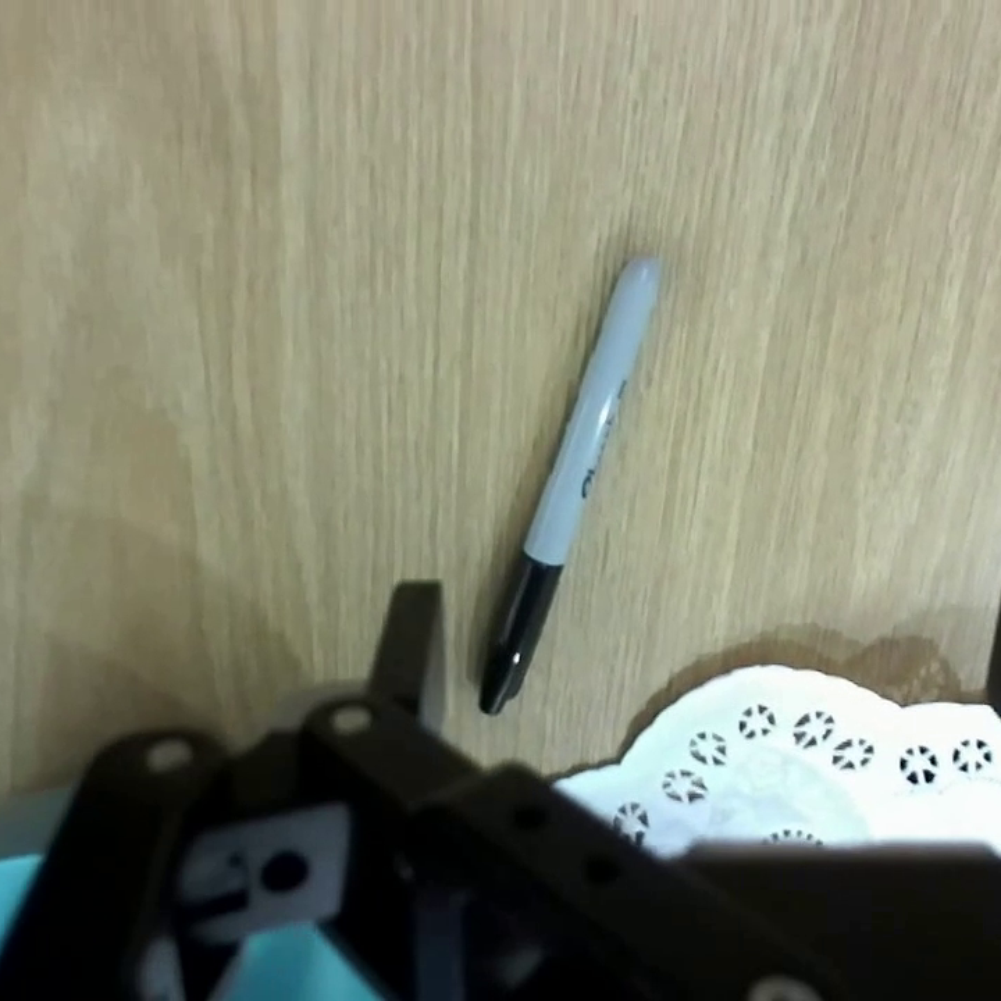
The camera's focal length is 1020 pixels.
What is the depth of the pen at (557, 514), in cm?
28.4
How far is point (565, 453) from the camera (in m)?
0.270
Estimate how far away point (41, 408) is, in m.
0.259
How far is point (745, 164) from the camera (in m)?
0.260
